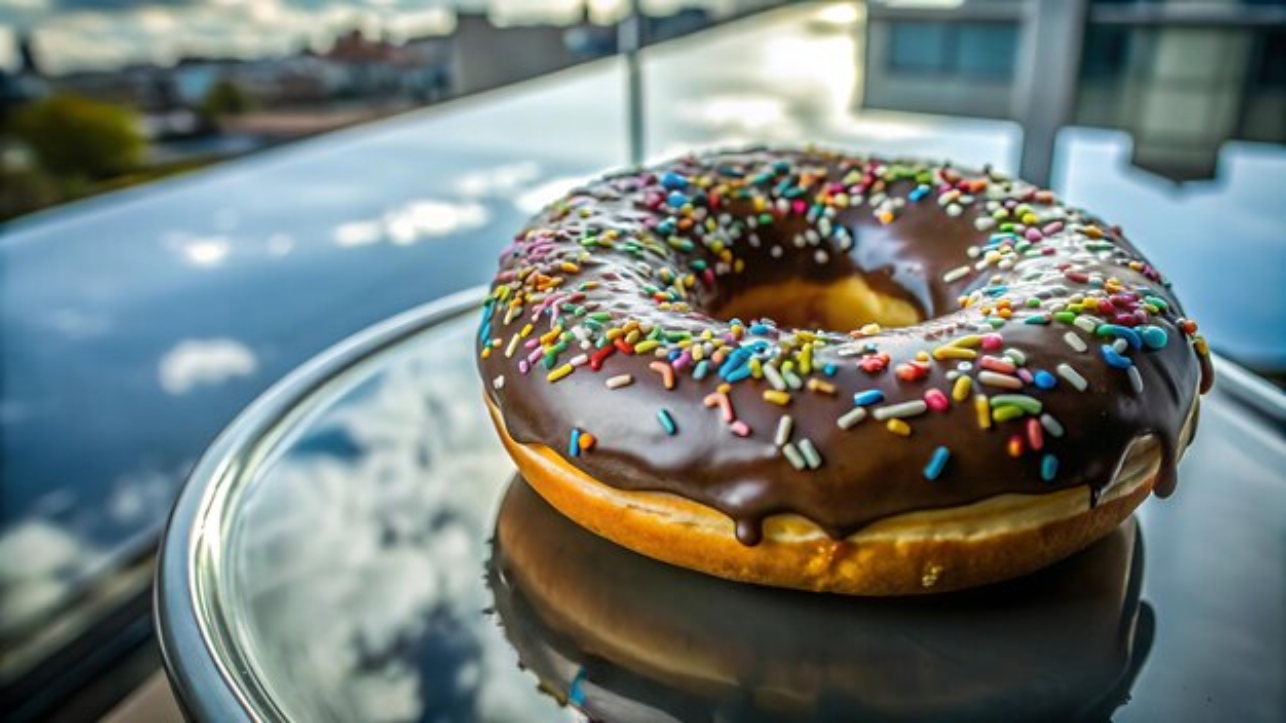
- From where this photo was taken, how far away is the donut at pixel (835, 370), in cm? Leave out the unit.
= 17.8
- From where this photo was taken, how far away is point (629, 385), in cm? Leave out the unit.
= 18.1
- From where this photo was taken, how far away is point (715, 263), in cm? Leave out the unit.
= 23.4
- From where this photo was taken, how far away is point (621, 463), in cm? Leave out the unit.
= 17.8
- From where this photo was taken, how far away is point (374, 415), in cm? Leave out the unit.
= 22.9
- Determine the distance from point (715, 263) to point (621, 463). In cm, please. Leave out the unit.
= 6.4
